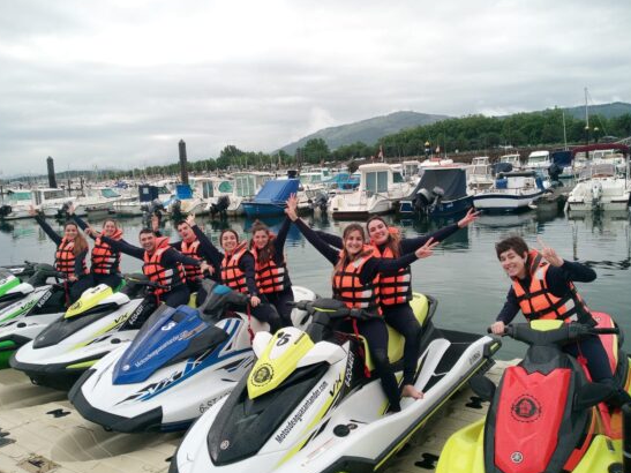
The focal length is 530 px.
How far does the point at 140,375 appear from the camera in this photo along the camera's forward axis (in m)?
4.31

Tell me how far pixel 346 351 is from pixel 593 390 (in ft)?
5.18

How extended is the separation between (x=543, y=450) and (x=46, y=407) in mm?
4723

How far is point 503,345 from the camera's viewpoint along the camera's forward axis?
26.3ft

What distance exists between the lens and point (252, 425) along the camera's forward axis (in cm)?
330

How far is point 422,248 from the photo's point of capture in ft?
14.5

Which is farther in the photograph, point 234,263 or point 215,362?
point 234,263

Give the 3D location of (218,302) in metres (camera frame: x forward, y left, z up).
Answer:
(4.79, 0.87, -0.59)

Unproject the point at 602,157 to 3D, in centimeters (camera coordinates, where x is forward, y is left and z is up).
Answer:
(4743, -2541, 699)

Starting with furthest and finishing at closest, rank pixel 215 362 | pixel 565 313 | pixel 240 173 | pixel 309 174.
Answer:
pixel 309 174, pixel 240 173, pixel 215 362, pixel 565 313

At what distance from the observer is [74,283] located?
7.09 m

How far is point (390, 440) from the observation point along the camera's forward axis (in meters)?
3.73

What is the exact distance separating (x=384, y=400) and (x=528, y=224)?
21.2 m

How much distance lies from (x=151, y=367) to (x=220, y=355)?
0.62m

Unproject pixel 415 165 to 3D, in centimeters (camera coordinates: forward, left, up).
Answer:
(4593, -863, 610)

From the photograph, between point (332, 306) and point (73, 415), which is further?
point (73, 415)

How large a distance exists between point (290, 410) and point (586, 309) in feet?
7.09

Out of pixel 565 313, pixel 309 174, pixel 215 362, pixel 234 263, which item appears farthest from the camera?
pixel 309 174

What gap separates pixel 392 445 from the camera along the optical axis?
3.73 meters

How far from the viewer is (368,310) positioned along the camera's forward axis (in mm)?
4124

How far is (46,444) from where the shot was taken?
454 cm

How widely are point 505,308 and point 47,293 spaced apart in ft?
18.2

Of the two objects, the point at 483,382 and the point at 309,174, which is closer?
the point at 483,382
